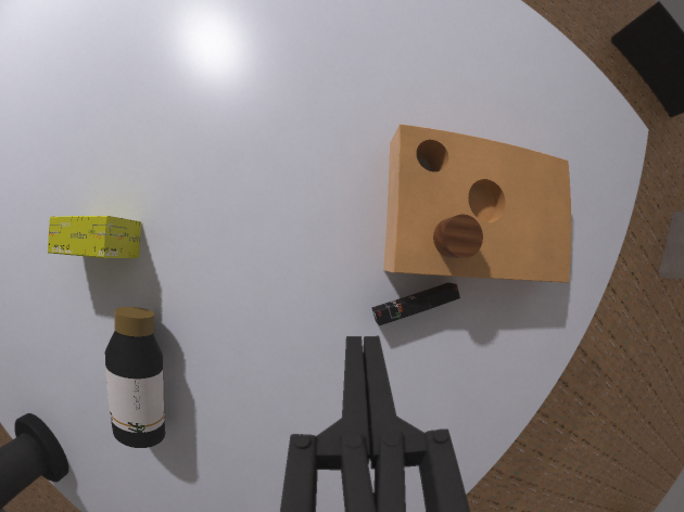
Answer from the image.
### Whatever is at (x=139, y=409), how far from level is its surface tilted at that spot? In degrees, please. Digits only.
41

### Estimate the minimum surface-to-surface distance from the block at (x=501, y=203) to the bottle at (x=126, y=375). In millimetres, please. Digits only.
162

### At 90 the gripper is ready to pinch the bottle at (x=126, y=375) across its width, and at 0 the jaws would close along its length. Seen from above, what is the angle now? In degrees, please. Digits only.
81

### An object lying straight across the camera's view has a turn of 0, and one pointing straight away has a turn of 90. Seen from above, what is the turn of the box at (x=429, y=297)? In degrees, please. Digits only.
17

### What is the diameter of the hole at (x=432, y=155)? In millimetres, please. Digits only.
21

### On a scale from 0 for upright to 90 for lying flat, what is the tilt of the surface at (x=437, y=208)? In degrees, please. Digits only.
90

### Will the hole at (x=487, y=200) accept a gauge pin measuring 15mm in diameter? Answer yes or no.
Yes

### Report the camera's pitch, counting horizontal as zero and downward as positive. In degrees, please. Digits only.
88

